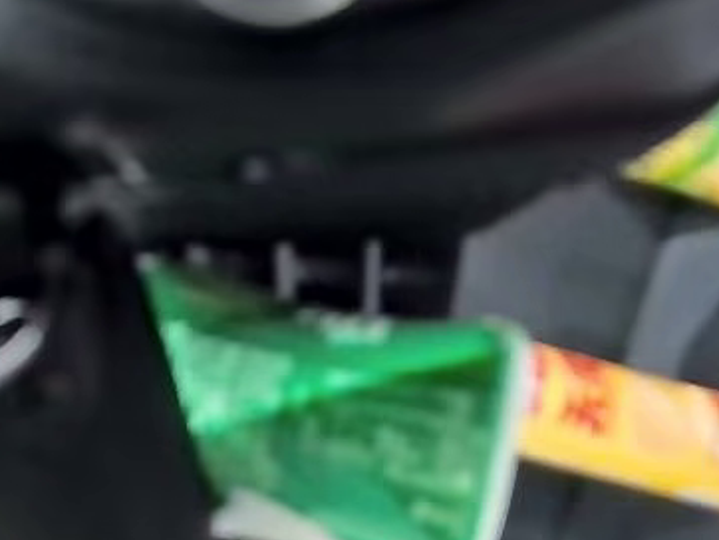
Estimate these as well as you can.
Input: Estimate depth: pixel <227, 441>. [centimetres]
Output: Around 7.9 centimetres.
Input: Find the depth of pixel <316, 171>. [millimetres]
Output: It's 58 millimetres away.
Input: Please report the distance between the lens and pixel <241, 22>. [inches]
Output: The camera is 1.8 inches from pixel <241, 22>.
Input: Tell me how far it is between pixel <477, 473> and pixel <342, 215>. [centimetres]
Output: About 3.6 centimetres apart.
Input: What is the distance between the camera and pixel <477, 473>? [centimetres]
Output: Roughly 7.4 centimetres.
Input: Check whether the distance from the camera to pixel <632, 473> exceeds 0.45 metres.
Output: No
